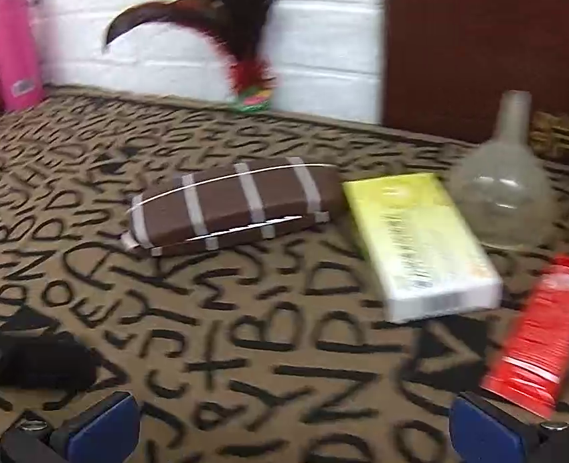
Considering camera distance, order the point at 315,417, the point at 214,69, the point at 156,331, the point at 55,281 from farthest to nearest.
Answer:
the point at 214,69 > the point at 55,281 > the point at 156,331 > the point at 315,417

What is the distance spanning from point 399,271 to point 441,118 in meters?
0.247

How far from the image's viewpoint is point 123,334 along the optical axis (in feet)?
0.963

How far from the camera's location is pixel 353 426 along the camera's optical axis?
0.765 feet

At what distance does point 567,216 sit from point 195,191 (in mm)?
281

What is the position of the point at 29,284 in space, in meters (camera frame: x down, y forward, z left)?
(0.035, 0.335, 0.187)

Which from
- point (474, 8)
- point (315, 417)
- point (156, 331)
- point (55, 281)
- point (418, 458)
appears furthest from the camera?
point (474, 8)

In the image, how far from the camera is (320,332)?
0.933 ft

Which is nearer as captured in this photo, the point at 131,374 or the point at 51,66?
the point at 131,374

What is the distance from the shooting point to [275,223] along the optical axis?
13.43 inches

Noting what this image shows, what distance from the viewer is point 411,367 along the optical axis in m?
0.258

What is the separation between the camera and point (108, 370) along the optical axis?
0.271 meters

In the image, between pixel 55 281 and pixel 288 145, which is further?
pixel 288 145

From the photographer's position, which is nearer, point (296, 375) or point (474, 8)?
point (296, 375)

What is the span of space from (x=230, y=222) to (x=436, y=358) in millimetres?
158

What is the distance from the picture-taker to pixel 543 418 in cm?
22.2

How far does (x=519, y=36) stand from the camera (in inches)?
15.37

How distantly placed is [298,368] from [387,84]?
32.3 cm

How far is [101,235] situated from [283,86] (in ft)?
0.917

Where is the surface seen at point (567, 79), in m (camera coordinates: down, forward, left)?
(-0.142, 0.387, -0.251)

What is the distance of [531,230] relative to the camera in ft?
1.049

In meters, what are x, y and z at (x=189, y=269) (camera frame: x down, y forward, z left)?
(0.025, 0.336, 0.064)

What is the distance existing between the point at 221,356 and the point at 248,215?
9.9cm
